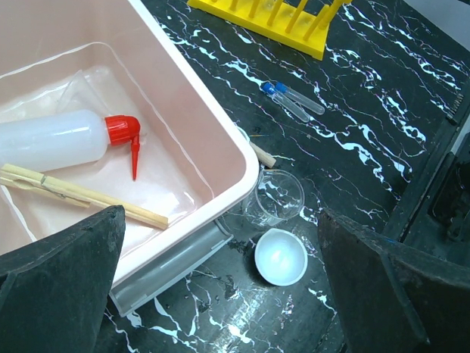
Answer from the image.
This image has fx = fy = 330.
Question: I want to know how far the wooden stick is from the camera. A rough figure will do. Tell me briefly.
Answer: The wooden stick sits about 13 inches away.

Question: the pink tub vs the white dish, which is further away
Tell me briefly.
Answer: It's the white dish.

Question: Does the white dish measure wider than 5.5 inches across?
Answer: nope

